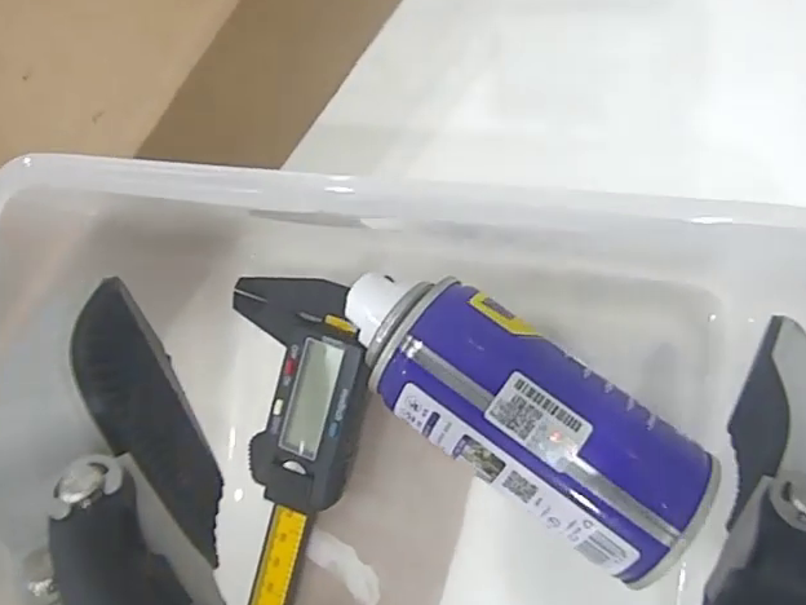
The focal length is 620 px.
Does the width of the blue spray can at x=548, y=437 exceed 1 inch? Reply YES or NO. YES.
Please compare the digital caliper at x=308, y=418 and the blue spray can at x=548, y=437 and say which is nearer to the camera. The blue spray can.
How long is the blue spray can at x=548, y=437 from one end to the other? 4.5 inches.
